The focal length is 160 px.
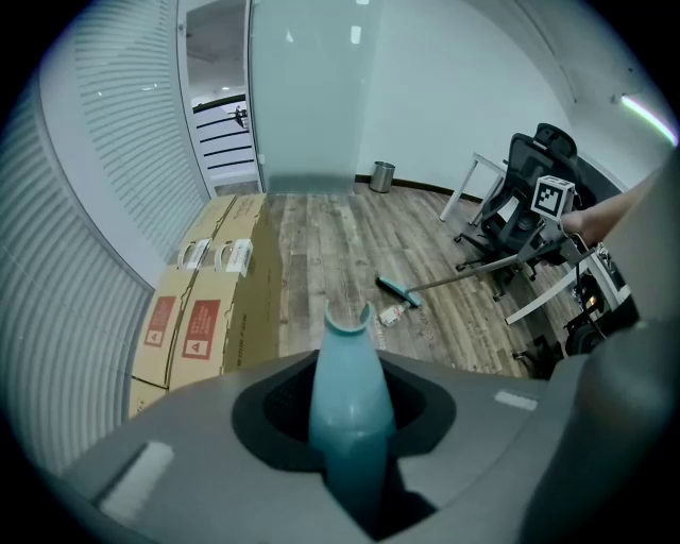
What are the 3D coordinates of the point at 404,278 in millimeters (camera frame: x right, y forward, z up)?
(398, 947, -46)

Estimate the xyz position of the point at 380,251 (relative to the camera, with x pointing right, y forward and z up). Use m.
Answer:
(0.282, 1.073, 0.140)

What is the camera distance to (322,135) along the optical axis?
1102 mm

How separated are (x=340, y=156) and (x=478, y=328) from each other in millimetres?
1710

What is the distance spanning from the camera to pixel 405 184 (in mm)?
1815

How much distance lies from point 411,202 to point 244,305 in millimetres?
1861

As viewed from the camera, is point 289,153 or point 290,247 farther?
point 289,153

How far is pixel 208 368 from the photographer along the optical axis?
20.7 cm

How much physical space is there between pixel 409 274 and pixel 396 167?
4.715ft

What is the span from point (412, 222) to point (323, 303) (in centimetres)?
112.4

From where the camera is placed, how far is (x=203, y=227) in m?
0.418

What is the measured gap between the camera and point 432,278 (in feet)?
3.196

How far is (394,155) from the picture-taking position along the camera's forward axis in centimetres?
152.1

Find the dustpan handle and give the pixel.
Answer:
(346, 393)

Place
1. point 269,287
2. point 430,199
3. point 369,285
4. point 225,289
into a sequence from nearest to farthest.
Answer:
point 225,289, point 269,287, point 369,285, point 430,199

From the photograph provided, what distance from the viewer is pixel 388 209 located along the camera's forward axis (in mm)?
1445

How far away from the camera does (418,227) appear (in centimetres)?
131.4

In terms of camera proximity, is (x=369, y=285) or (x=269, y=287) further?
(x=369, y=285)
